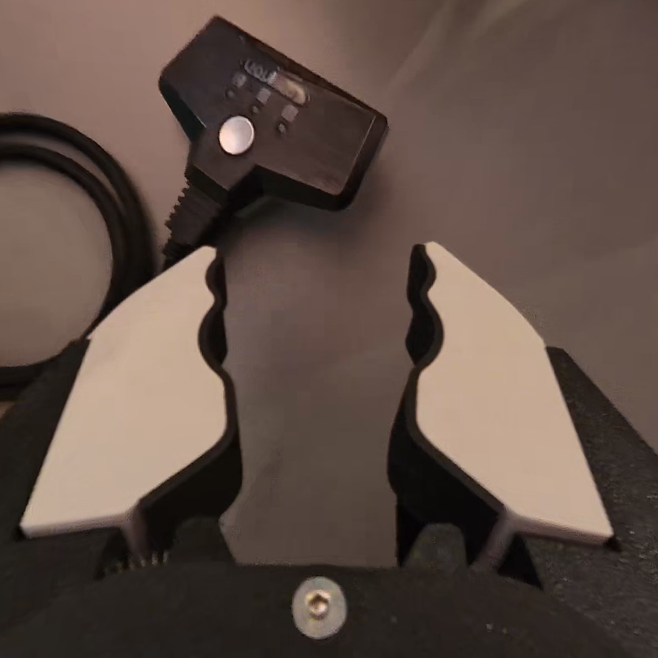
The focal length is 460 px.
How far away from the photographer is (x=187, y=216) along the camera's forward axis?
182 millimetres

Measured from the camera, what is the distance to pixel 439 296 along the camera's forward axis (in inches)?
4.14

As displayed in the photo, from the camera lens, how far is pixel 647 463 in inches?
2.86

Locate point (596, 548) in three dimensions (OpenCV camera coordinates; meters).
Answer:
(0.034, 0.027, 0.063)

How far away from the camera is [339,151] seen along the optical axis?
6.44 inches

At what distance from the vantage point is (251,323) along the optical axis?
204 mm

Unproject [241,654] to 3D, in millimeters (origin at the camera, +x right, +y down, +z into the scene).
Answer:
(-9, 31, 50)

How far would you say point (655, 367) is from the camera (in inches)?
7.86

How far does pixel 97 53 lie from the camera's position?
0.20 meters

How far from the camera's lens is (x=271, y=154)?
6.61 inches

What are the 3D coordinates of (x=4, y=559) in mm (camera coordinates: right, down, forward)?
(-40, 27, 60)

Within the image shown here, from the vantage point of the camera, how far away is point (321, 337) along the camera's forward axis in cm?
20.4
